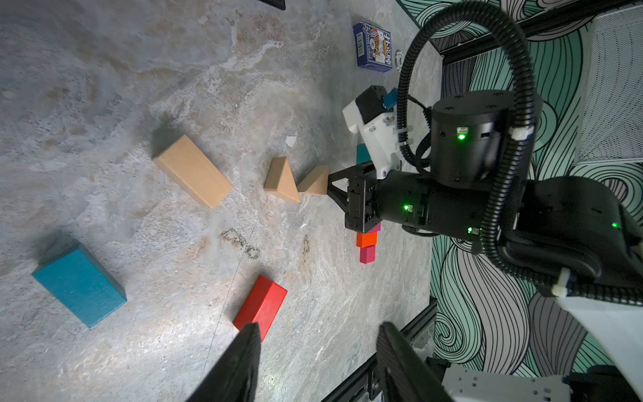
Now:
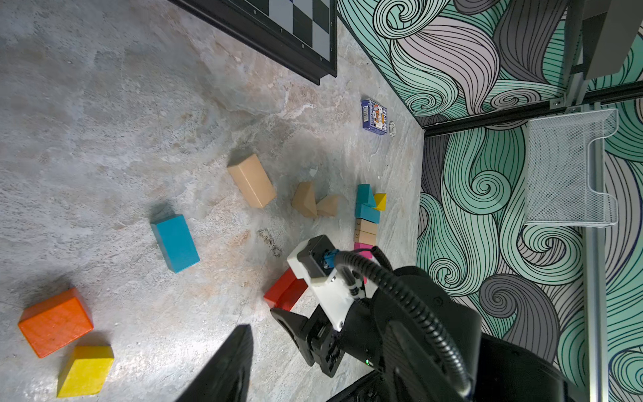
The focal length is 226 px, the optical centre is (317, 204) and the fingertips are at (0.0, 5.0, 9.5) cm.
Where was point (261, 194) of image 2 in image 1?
[207, 190]
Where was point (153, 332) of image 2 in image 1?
[89, 392]
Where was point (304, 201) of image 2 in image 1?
[278, 185]
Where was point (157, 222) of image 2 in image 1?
[50, 262]
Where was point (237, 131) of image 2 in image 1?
[158, 102]
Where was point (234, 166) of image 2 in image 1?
[155, 159]
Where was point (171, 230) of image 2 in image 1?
[66, 271]
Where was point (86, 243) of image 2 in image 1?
out of view
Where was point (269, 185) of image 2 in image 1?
[219, 174]
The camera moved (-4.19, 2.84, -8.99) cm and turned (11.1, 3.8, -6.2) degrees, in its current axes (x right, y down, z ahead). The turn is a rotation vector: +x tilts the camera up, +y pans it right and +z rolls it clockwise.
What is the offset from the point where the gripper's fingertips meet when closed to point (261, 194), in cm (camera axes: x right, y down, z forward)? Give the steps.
Same point in image 1: (207, 190)
Lens distortion: small
With the camera's turn undone = (207, 190) rotated by (-11.1, -3.8, 6.2) degrees = (187, 221)
Disparity in x = 187 - 261 = -74 px
Pixels from centre = 187 - 317 = -130 px
Depth = (focal length * move right - pixels from centre * move ahead) / disparity = (226 * (-4.19) - (-130) * (-8.99)) / (-74) = (-946.94 - 1168.7) / (-74) = -2115.64 / (-74) = 28.6 cm
Right of the camera = (x - centre x) * depth / focal length = (261 - 317) * 28.6 / 226 = -7.1 cm
Down from the camera = (y - centre y) * depth / focal length = (194 - 204) * 28.6 / 226 = -1.3 cm
From the fingertips = (right, down, depth) - fingertips = (-7.1, -1.3, 28.6) - (0.0, 5.0, 9.5) = (-7.1, -6.3, 19.1) cm
Is that point where the fingertips would close? no
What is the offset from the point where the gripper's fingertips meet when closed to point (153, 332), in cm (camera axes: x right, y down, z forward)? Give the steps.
Same point in image 1: (89, 392)
Lens distortion: small
With the camera's turn undone = (89, 392) rotated by (-11.1, -3.8, 6.2) degrees = (-28, 467)
Disparity in x = -28 - 153 = -181 px
Pixels from centre = -28 - 317 = -345 px
Depth = (focal length * move right - pixels from centre * move ahead) / disparity = (226 * (-4.19) - (-345) * (-8.99)) / (-181) = (-946.94 - 3101.55) / (-181) = -4048.49 / (-181) = 22.4 cm
Right of the camera ≈ -16.3 cm
Down from the camera ≈ 11.9 cm
From the fingertips = (right, down, depth) - fingertips = (-16.3, 11.9, 22.4) - (0.0, 5.0, 9.5) = (-16.3, 6.9, 12.9) cm
Is that point where the fingertips would close? no
